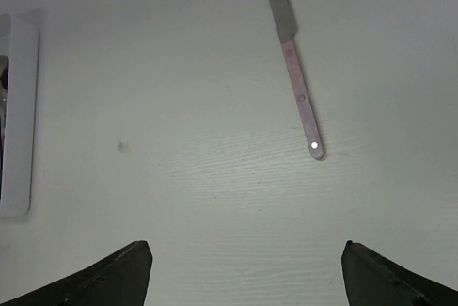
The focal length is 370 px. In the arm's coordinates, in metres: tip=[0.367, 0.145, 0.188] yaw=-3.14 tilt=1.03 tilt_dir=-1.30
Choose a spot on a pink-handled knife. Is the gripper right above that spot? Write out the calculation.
Pink-handled knife: at (299, 91)
Spot straight below the gripper: (333, 245)
Offset right in the image ≈ -0.025 m
Offset up in the image ≈ 0.138 m
Image right, in the arm's axes = (cos(yaw), sin(yaw)) = (cos(-3.14), sin(-3.14)) = (-1.000, -0.002)
Image up, in the arm's axes = (-sin(yaw), cos(yaw)) = (0.002, -1.000)
Move = offset right × image right + offset up × image up = -0.025 × (-1.000, -0.002) + 0.138 × (0.002, -1.000) = (0.025, -0.138) m
New position = tip + move = (0.367, 0.145) + (0.025, -0.138) = (0.392, 0.007) m
Length of the move = √(0.025² + (-0.138)²) = 0.140 m
Lined up (within 0.02 m)? 0.140 ≥ 0.02, so no
